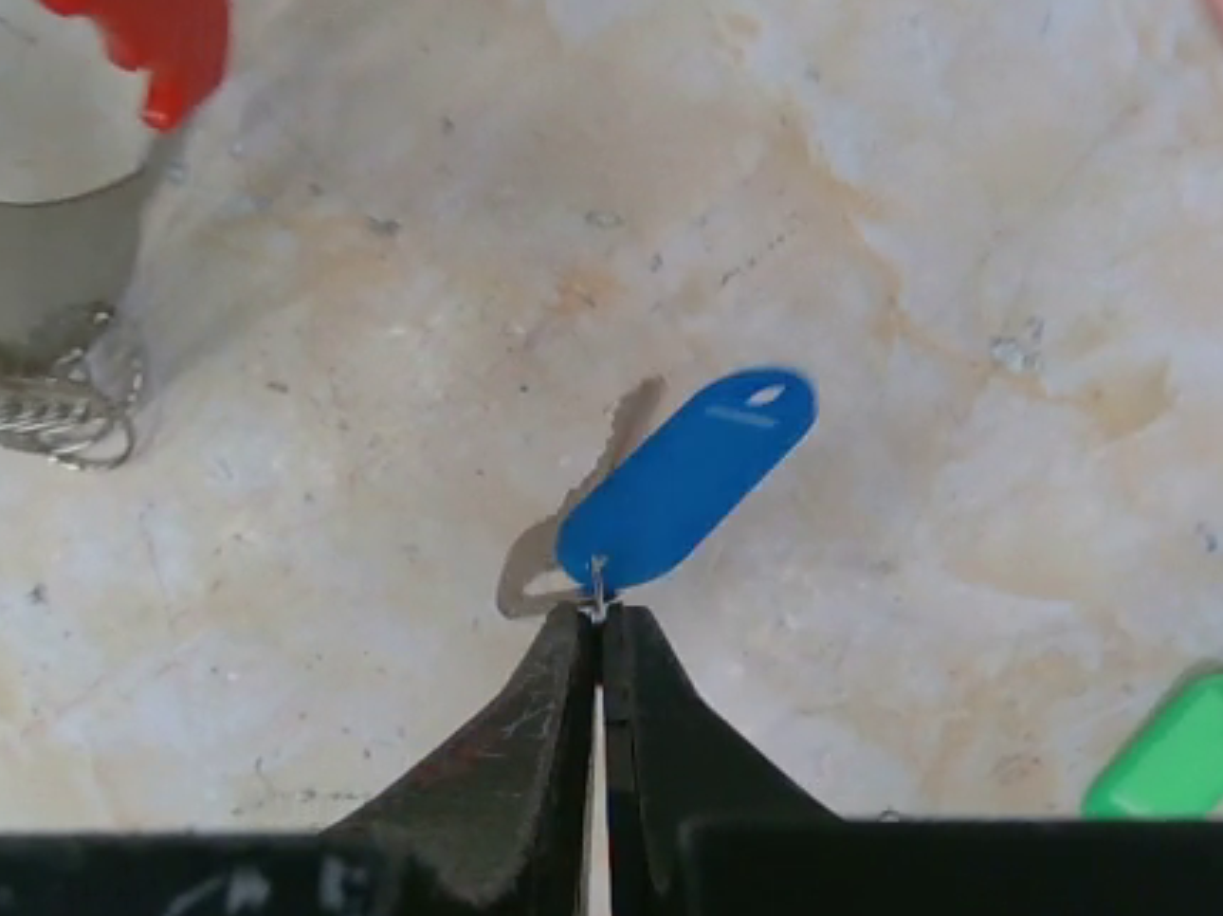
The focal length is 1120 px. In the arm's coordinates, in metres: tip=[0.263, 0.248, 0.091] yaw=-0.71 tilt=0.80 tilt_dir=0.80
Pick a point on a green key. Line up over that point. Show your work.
Green key: pixel (1215, 732)
Spot straight below the gripper: (591, 548)
Gap right in the picture ≈ 0.130 m
Gap up in the picture ≈ -0.038 m
Picture right, in the arm's axes = (cos(yaw), sin(yaw)) = (cos(-0.71), sin(-0.71)) = (0.758, -0.652)
Picture up, in the arm's axes = (-sin(yaw), cos(yaw)) = (0.652, 0.758)
Move = gap right × picture right + gap up × picture up = 0.130 × (0.758, -0.652) + (-0.038) × (0.652, 0.758) = (0.074, -0.114) m
Target = tip + move = (0.263, 0.248) + (0.074, -0.114) = (0.337, 0.134) m
Length of the move = √(0.074² + (-0.114)²) = 0.136 m
Lined up before the move (within 0.02 m)? 0.136 ≥ 0.02, so no
